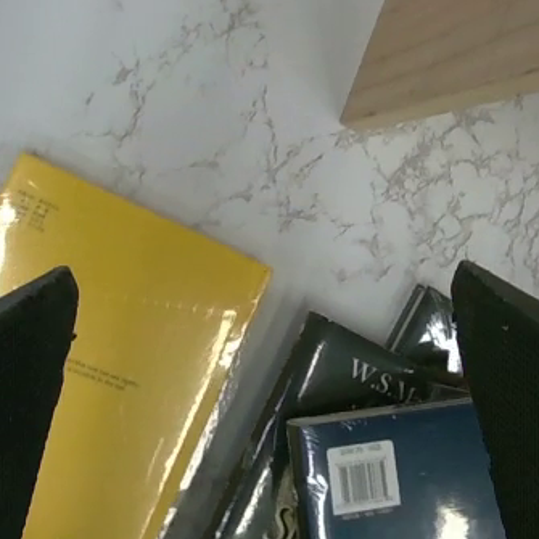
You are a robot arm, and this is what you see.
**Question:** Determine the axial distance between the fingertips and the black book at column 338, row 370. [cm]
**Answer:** 6.7 cm

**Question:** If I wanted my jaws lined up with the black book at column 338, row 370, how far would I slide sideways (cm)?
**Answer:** 4.2 cm to the right

